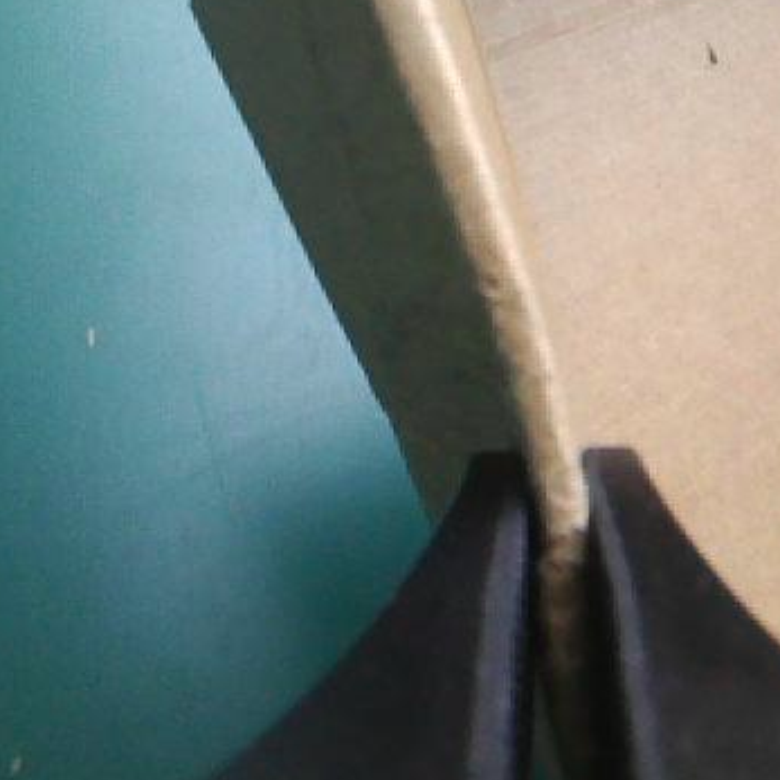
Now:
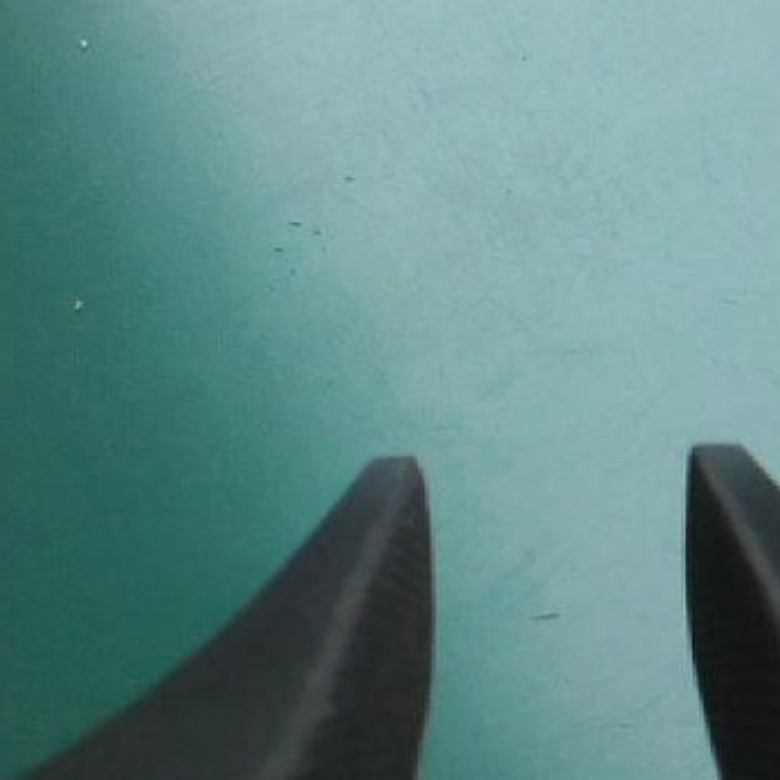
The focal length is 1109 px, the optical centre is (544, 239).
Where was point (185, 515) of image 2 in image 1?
out of view
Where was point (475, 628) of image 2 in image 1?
out of view
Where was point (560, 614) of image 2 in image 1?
out of view
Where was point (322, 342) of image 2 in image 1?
out of view
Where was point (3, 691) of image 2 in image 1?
out of view
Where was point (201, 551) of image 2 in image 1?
out of view
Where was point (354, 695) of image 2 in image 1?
on the gripper
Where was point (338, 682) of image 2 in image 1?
on the gripper
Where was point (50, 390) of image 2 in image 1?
out of view
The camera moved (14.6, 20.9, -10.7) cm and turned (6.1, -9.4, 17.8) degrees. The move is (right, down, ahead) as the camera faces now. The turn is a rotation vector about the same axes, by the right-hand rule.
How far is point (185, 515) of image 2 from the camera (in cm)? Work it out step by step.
Match in image 1: out of view, so can't triangulate
Estimated depth ≈ 39.9 cm
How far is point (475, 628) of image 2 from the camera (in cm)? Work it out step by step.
Match in image 1: out of view, so can't triangulate
Estimated depth ≈ 37.3 cm
